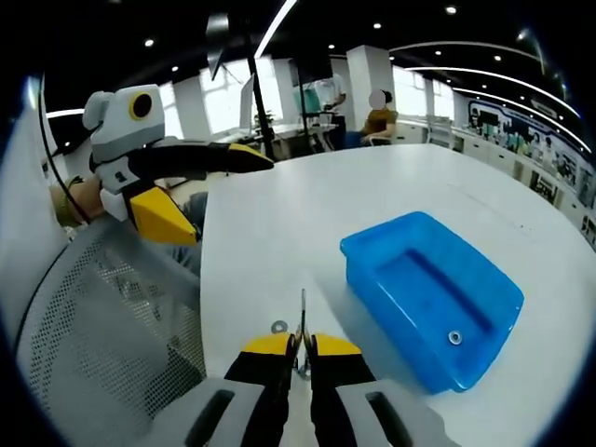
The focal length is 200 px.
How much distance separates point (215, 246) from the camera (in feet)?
0.974

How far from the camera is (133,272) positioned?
0.153 metres

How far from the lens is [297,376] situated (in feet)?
0.435

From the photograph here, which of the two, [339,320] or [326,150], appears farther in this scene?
[326,150]

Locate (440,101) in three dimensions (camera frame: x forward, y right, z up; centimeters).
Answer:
(357.1, 411.4, 403.6)

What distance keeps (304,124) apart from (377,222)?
1750 millimetres

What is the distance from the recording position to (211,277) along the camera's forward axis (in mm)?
240

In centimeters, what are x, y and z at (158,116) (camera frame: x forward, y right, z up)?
(12.7, -13.9, 11.9)

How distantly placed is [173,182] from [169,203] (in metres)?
5.037

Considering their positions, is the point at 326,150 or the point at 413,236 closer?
the point at 413,236

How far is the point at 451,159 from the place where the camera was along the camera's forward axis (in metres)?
0.591

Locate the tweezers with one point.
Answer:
(303, 315)

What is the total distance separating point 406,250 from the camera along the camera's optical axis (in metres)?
0.223

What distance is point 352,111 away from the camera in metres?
3.816

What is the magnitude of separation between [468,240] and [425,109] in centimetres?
614.9

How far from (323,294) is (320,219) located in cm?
15.0

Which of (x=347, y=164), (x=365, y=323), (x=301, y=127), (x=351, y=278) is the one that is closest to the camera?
(x=365, y=323)

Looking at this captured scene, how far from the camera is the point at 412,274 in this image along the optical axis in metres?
0.197
